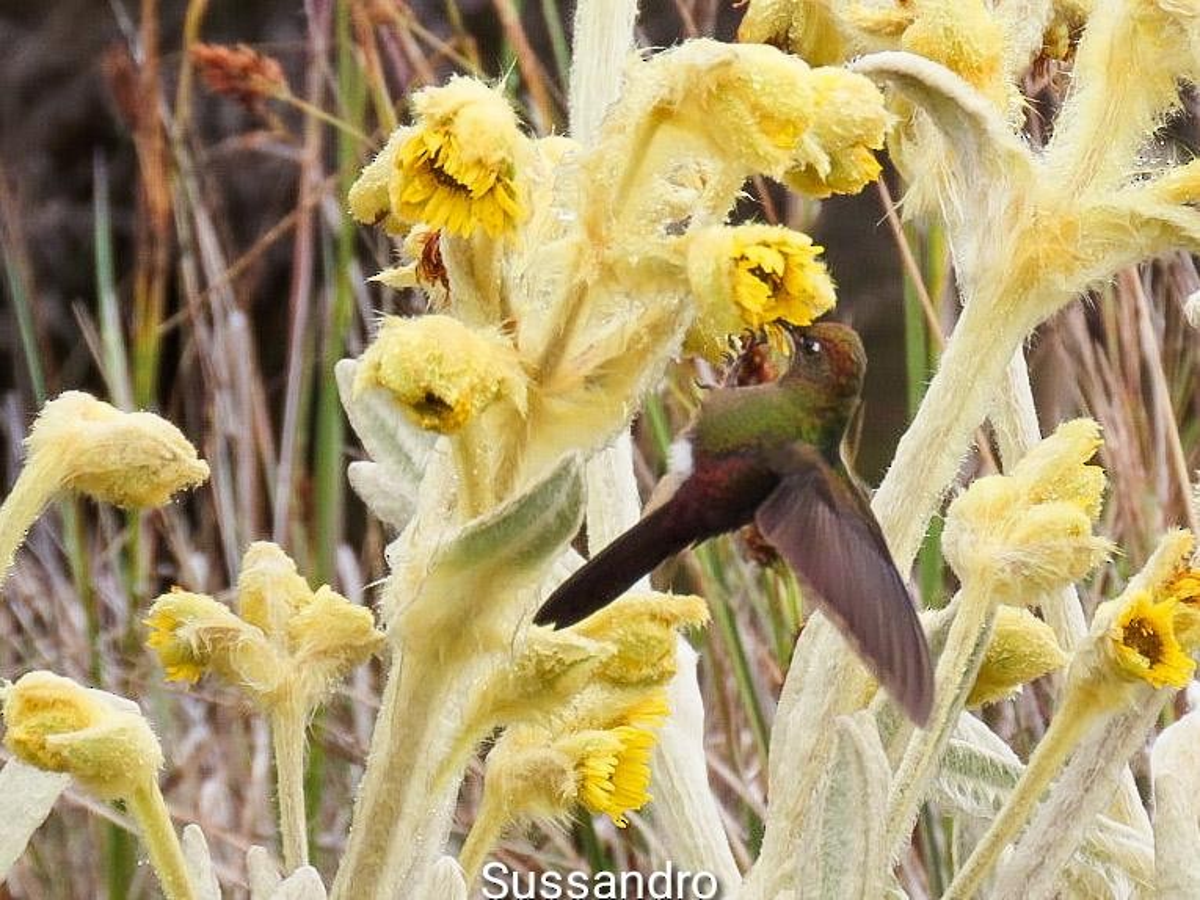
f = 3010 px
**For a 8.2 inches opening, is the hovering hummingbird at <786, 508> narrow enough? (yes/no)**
yes

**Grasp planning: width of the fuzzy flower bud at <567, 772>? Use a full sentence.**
The physical width of the fuzzy flower bud at <567, 772> comes out to 1.3 inches.

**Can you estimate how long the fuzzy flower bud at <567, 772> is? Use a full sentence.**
At its longest, the fuzzy flower bud at <567, 772> measures roughly 2.6 inches.

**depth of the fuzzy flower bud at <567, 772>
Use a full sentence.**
Measured from the camera, the fuzzy flower bud at <567, 772> is 30.0 inches away.

